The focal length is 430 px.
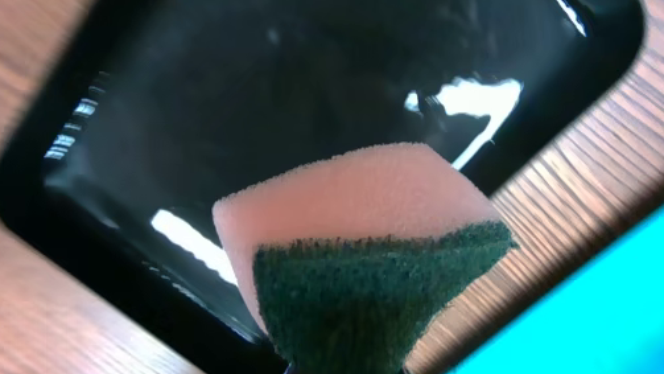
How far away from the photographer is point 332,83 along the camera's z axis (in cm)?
22.3

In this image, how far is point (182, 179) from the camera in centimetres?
24.4

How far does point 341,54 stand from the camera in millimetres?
218

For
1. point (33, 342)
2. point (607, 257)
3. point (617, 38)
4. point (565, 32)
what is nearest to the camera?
point (617, 38)

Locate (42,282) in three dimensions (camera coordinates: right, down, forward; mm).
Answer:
(-186, 61, 276)

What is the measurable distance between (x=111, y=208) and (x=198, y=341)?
0.304 feet

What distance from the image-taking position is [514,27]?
0.679 ft

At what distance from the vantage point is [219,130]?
0.234 metres

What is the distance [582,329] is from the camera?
9.92 inches

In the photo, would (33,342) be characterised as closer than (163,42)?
No

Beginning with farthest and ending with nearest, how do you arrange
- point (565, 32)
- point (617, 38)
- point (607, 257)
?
point (607, 257), point (565, 32), point (617, 38)

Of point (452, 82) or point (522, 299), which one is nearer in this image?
point (452, 82)

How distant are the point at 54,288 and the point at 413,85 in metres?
0.256

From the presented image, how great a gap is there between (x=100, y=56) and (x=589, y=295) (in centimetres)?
29.7

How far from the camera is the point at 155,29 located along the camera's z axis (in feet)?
0.727

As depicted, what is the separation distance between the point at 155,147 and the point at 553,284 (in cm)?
24.3

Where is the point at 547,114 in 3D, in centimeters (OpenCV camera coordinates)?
(10.3, -3.5, 20.3)

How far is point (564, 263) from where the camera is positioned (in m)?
0.244

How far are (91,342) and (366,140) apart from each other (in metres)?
0.230

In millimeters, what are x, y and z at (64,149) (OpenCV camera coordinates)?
(-149, -20, 242)

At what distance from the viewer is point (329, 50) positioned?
21.8cm

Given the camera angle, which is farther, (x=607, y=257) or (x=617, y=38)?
(x=607, y=257)

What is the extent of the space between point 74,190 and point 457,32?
8.95 inches
